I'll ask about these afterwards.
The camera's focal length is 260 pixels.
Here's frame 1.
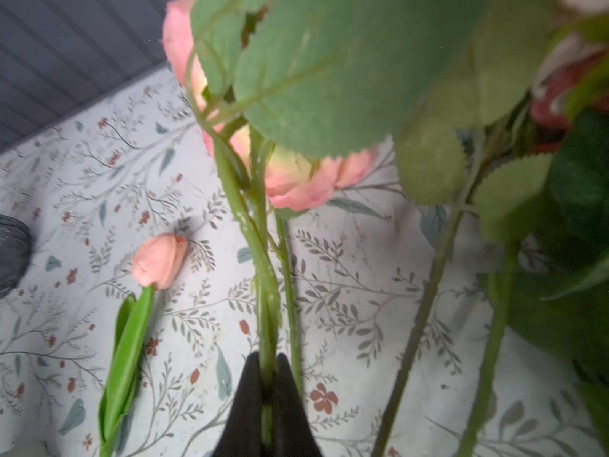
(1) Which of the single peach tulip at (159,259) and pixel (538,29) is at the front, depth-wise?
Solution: pixel (538,29)
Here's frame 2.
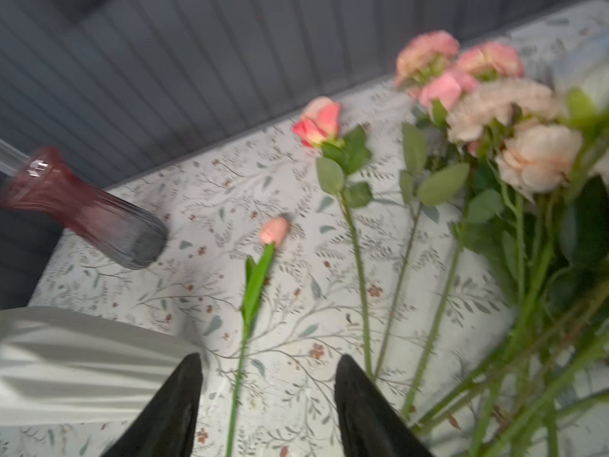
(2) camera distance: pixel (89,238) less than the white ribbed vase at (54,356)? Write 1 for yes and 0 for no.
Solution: 0
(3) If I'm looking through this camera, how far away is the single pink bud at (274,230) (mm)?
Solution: 352 mm
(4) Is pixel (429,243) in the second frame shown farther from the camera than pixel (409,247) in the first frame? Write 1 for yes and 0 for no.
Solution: 1
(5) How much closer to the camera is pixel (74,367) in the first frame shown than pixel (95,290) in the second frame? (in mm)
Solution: 256 mm
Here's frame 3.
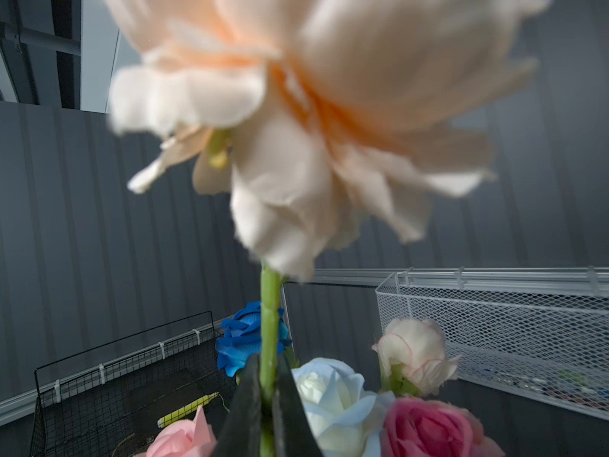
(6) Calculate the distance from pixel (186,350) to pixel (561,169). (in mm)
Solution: 779 mm
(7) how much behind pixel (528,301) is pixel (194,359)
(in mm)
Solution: 222 mm
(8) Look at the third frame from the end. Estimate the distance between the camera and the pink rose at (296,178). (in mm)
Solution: 91 mm
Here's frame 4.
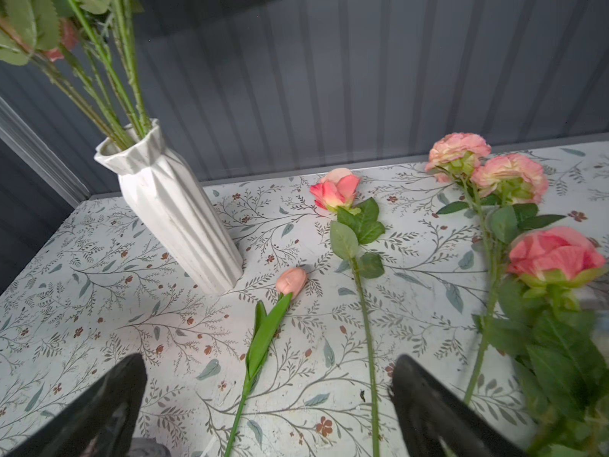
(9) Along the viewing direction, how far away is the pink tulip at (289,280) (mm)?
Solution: 348 mm
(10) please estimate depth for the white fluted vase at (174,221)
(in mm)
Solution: 272 mm
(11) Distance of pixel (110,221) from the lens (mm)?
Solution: 559 mm
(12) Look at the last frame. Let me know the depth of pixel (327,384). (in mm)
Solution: 295 mm
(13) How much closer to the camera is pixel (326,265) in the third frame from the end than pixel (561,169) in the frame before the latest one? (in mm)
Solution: 62 mm
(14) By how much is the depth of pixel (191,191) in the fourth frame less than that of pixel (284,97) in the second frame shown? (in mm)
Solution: 231 mm
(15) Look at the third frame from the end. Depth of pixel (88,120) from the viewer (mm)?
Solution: 510 mm
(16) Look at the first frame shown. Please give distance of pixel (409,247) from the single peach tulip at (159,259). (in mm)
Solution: 173 mm
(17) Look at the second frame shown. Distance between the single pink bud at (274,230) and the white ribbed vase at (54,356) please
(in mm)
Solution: 249 mm
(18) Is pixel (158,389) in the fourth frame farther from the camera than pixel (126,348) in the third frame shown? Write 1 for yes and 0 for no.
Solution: 0
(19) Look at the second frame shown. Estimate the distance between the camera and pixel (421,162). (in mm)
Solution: 314 mm
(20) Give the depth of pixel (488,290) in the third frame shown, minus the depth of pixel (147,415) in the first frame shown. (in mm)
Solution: 270 mm
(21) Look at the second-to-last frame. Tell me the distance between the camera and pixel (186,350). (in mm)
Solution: 626 mm
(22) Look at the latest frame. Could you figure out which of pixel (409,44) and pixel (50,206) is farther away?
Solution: pixel (50,206)
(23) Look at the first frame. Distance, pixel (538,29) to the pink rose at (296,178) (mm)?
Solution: 86 mm
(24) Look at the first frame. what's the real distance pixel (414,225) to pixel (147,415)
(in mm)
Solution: 225 mm
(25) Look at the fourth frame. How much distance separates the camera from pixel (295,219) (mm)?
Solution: 463 mm
